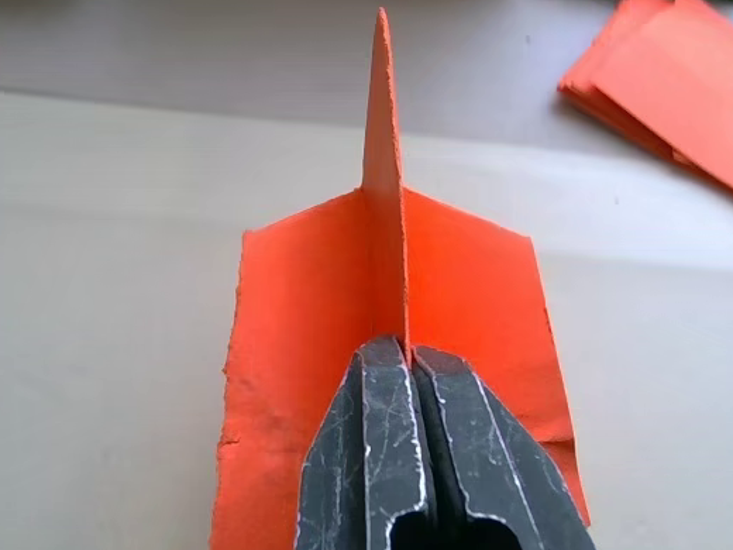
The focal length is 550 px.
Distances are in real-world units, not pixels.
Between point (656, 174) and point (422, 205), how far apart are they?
0.152 m

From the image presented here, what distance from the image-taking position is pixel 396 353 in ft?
0.283

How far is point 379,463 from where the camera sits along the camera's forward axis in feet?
0.205

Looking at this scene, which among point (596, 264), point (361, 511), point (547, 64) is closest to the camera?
point (361, 511)

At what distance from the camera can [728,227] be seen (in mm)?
236

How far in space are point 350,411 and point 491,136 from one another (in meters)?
0.192

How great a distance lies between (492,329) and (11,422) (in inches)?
4.84

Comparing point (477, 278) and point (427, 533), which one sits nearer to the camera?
point (427, 533)

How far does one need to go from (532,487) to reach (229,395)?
8.3cm

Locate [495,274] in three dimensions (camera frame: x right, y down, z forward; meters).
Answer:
(0.030, 0.000, 0.131)

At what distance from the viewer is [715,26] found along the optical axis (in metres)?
0.330

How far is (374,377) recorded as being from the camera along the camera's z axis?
76mm

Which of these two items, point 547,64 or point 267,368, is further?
point 547,64

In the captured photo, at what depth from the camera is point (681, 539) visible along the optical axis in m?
0.149

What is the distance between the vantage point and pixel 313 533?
0.058 m

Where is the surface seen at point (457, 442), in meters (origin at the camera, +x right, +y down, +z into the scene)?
(0.011, 0.020, 0.065)

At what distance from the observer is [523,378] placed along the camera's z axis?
12.5 cm

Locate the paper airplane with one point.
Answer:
[393, 295]
